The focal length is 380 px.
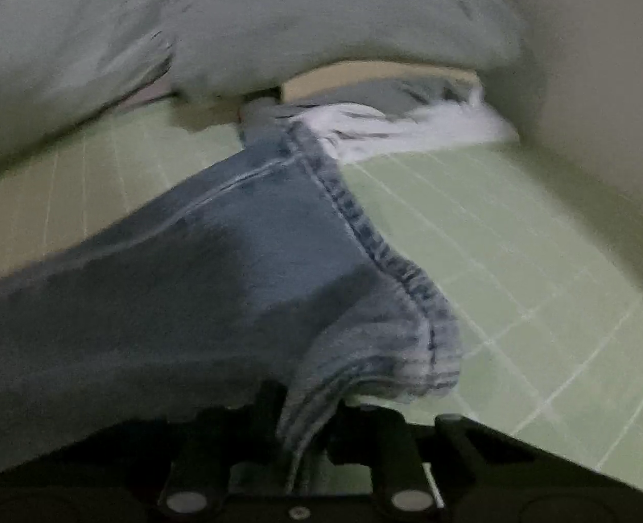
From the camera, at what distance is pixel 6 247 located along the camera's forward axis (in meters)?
0.24

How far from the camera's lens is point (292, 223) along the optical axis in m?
0.21

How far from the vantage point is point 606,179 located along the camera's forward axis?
33.1 centimetres

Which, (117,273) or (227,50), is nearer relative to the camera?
(117,273)

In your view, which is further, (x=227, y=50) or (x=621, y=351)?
(x=227, y=50)

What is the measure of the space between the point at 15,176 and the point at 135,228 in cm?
29.0

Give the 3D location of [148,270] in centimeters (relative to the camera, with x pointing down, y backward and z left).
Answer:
(0.3, -19.5, 9.4)

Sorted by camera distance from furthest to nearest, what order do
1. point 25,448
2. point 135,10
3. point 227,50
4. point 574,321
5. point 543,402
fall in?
point 135,10
point 227,50
point 574,321
point 543,402
point 25,448

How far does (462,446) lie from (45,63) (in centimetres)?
48.9

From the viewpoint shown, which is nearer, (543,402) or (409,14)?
(543,402)

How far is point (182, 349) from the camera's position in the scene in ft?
0.55

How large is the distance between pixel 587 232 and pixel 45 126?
587mm

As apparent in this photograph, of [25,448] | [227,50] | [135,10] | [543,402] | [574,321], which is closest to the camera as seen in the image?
[25,448]

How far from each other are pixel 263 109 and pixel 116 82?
233 millimetres

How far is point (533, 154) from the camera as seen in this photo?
371mm

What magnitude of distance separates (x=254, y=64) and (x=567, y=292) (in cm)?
28.7

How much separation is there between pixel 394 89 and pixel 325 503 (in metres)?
0.33

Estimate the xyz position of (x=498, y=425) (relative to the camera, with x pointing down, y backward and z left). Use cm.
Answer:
(7.4, -15.4, -8.3)

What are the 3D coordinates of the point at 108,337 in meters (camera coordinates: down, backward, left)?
(0.036, -0.169, 0.107)

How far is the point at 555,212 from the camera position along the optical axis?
288mm

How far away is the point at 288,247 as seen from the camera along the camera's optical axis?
0.678ft

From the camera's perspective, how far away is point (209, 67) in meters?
0.28

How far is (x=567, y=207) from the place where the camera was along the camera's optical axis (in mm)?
296
